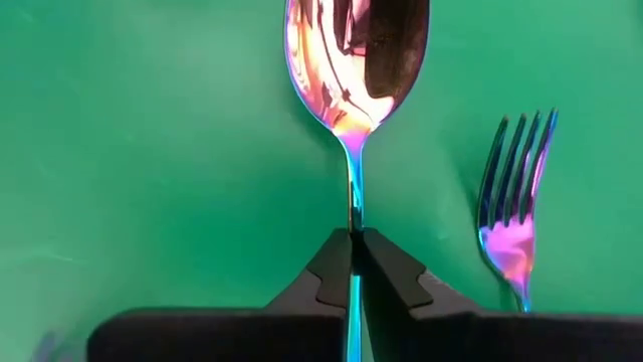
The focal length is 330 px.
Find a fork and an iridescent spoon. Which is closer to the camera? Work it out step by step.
Fork: at (505, 204), depth ~ 12.4 cm
Iridescent spoon: at (356, 39), depth ~ 10.2 cm
Depths: 10.2 < 12.4
Answer: iridescent spoon
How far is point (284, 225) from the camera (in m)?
0.12
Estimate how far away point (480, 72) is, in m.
0.12
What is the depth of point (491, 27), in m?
0.12
